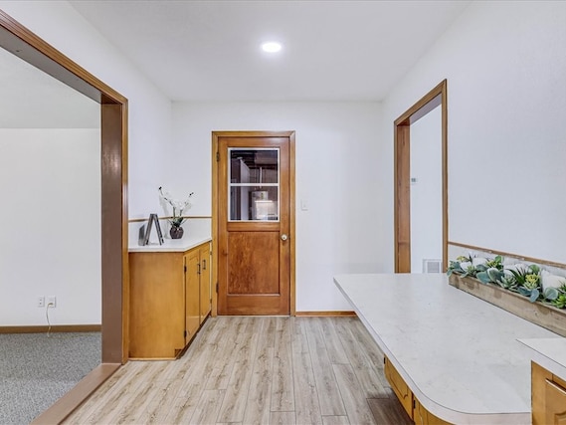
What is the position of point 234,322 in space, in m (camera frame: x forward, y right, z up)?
(3.49, -0.53, -1.20)

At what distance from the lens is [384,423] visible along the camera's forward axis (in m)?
1.84

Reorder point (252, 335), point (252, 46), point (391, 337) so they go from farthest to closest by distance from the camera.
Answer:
1. point (252, 335)
2. point (252, 46)
3. point (391, 337)

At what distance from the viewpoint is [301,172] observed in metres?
3.68

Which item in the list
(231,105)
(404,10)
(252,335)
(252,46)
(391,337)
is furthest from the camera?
(231,105)

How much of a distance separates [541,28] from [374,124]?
7.72ft

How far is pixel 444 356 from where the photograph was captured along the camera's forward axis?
3.02 feet

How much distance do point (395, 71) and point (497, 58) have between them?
129cm

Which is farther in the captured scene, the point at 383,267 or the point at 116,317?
the point at 383,267

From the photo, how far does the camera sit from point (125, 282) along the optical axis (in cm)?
258

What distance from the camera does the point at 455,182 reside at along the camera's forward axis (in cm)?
207

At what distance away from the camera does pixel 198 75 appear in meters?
2.94

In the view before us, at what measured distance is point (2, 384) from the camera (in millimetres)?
2257

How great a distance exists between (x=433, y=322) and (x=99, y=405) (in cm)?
208

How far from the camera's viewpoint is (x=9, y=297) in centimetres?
321

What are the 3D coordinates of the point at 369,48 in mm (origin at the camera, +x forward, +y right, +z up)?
(2438, 660, 1250)

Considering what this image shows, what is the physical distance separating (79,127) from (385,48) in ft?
9.61

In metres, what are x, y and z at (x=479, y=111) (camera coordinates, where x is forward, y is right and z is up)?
(1.80, 1.11, 0.57)

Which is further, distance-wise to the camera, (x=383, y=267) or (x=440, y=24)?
(x=383, y=267)

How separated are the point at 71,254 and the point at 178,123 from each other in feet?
5.81

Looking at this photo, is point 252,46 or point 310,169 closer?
point 252,46

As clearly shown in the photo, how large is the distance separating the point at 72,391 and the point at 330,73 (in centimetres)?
314

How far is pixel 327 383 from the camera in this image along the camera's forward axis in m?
2.27
